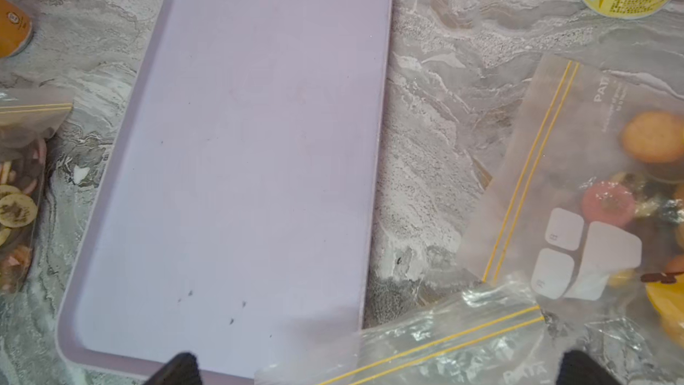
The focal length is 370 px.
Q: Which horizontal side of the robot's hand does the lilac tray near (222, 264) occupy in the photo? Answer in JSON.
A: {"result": "left"}
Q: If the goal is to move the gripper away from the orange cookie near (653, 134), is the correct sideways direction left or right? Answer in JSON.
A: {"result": "left"}
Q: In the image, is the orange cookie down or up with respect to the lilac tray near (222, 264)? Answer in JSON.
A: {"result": "up"}
